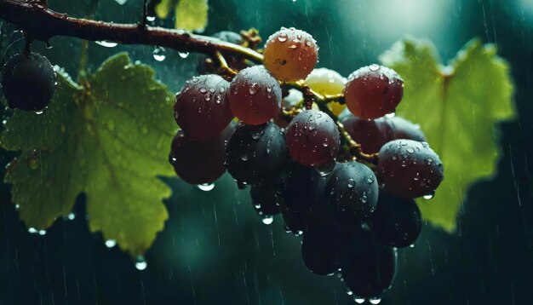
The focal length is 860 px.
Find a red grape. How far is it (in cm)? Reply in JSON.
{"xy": [409, 169], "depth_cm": 26.6}
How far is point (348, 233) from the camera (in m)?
0.279
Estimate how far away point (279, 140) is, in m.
0.260
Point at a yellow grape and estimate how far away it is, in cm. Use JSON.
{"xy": [290, 54], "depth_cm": 26.0}
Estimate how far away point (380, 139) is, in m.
0.290
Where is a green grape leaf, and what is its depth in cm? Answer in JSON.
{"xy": [455, 113], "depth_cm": 38.7}
